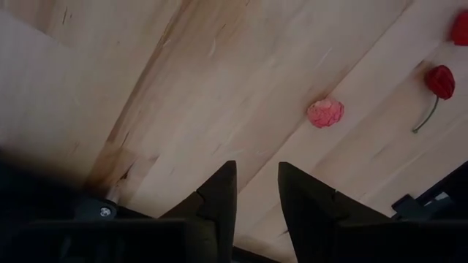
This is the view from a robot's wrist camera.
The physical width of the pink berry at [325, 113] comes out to 2.9 cm.
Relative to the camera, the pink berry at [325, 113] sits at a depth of 19.4 cm.
